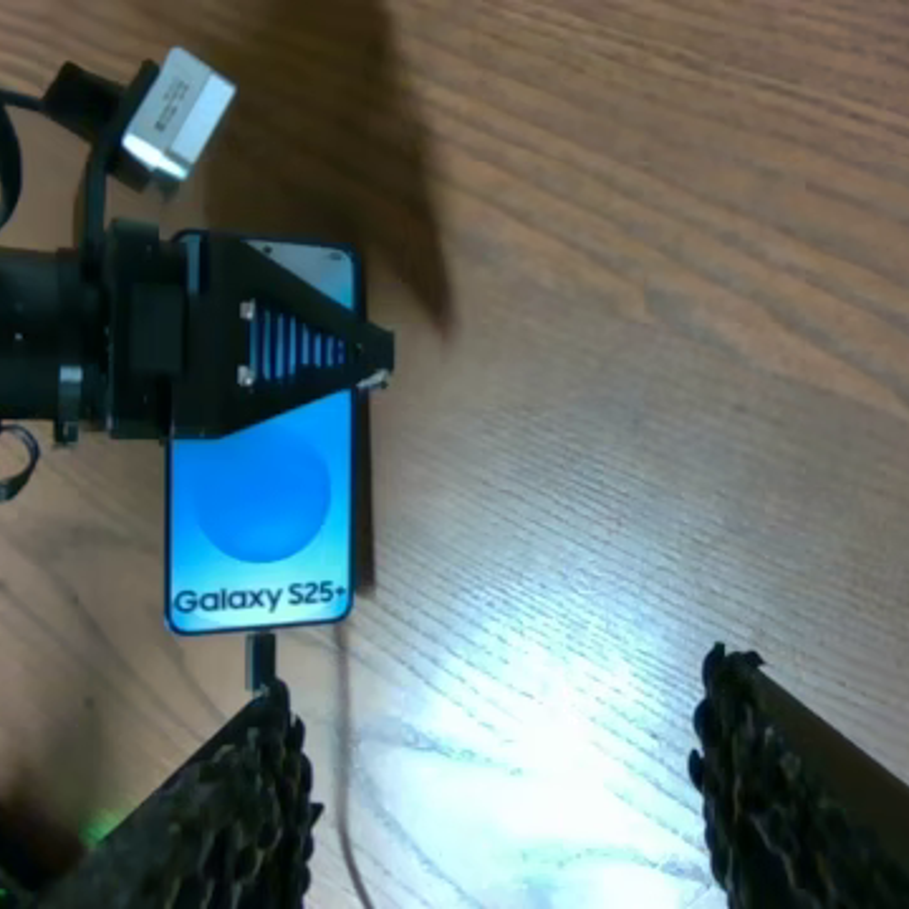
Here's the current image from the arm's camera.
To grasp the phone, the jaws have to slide left.
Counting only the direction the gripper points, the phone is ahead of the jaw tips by 8.5 inches.
